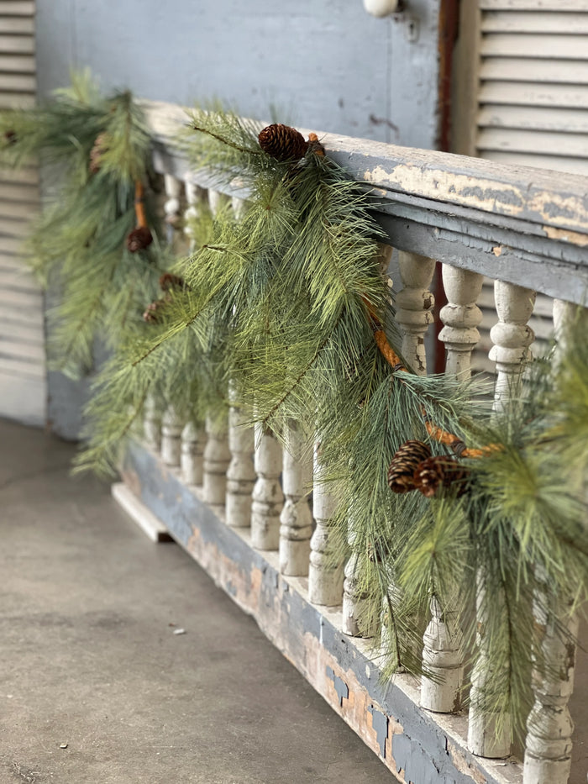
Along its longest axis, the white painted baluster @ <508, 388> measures 1.8 feet.
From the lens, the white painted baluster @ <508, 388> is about 5.7 feet away.
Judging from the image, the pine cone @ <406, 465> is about 0.2 feet long.
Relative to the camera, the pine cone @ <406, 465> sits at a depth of 5.4 feet.
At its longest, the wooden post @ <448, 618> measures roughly 1.8 feet.
